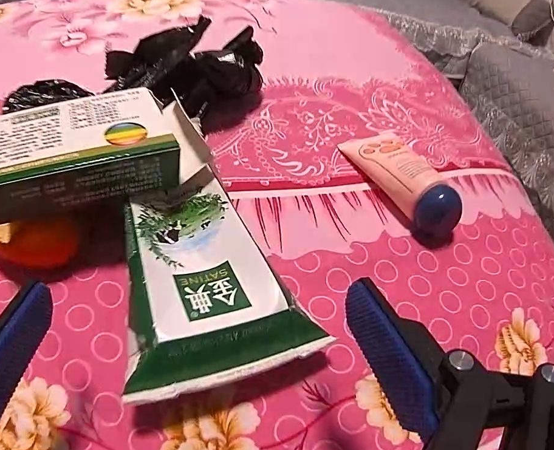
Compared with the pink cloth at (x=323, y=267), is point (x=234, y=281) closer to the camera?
yes

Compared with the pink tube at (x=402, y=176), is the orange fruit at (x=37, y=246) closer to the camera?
yes

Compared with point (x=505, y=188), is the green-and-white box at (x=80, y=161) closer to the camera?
yes

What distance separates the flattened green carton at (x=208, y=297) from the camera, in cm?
roughly 14.8 cm

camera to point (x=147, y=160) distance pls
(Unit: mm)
roughly 163 mm

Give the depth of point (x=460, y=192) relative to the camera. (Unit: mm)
roughly 254 mm

